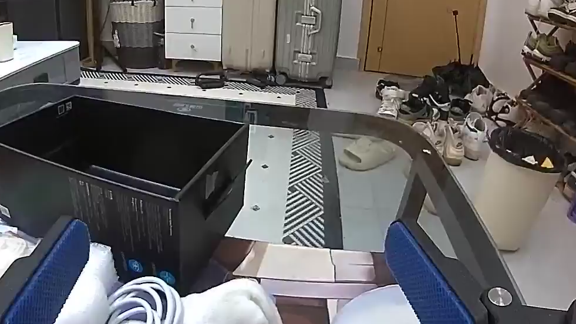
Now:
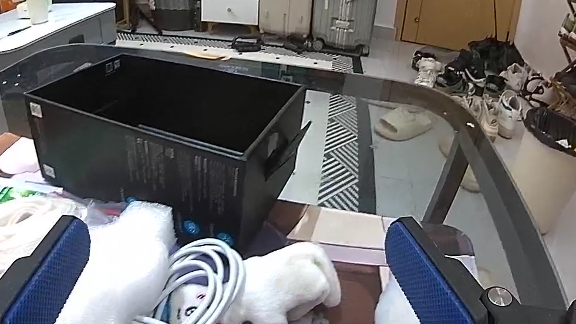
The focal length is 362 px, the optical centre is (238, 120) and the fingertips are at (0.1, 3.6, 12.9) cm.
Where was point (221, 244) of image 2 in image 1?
[159, 282]
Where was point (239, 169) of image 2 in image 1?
[173, 210]
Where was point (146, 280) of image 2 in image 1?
[83, 316]
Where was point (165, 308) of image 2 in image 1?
out of view
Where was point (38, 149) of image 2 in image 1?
out of view
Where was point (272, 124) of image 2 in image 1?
[209, 164]
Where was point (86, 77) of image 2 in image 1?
[39, 119]
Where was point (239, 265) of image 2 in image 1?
[177, 302]
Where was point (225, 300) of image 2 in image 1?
out of view
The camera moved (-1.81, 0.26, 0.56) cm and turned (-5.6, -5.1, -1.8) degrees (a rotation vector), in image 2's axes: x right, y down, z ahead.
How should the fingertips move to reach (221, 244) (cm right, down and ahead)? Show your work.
In image 1: (159, 282)
Lens distortion: too large to triangulate
Depth by eye ≈ 16.6 cm
Right of the camera ≈ -0.8 cm
Down from the camera ≈ 5.9 cm
Offset = (right, down, depth) − fingertips = (-0.8, 5.9, 16.6) − (0.1, 3.6, 12.9) = (-0.9, 2.3, 3.7) cm
Would the fingertips close on that exact spot? no
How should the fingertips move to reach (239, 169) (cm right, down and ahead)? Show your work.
In image 1: (173, 210)
Lens distortion: too large to triangulate
Depth by eye ≈ 17.1 cm
Right of the camera = (x − centre x) × depth / focal length = (239 − 238) × 17.1 / 362 = 0.0 cm
Down from the camera = (y − centre y) × depth / focal length = (169 − 120) × 17.1 / 362 = 2.3 cm
Offset = (right, down, depth) − fingertips = (0.0, 2.3, 17.1) − (0.1, 3.6, 12.9) = (-0.1, -1.3, 4.2) cm
Would the fingertips close on that exact spot? no
